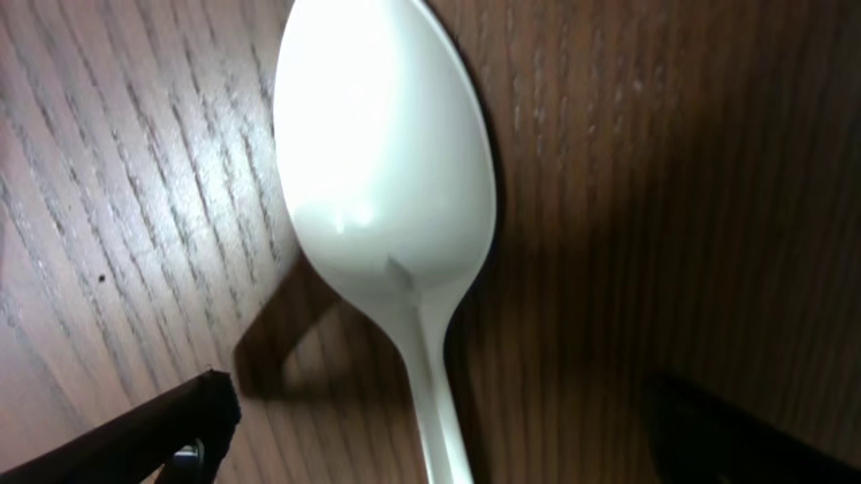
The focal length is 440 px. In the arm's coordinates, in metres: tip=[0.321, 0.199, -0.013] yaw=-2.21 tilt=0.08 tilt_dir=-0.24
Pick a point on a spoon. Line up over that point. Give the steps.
Spoon: at (384, 148)
Where the gripper would land: (429, 396)
Offset right in the image ≈ -0.008 m
Offset up in the image ≈ 0.054 m
Image right, in the arm's axes = (cos(yaw), sin(yaw)) = (cos(-2.21), sin(-2.21)) = (-0.597, -0.803)
Image up, in the arm's axes = (-sin(yaw), cos(yaw)) = (0.803, -0.597)
Move = offset right × image right + offset up × image up = -0.008 × (-0.597, -0.803) + 0.054 × (0.803, -0.597) = (0.048, -0.026) m
Goal = tip + move = (0.321, 0.199) + (0.048, -0.026) = (0.369, 0.173) m
Length of the move = √(0.048² + (-0.026)²) = 0.055 m
Already lined up (within 0.02 m)? 0.055 ≥ 0.02, so no
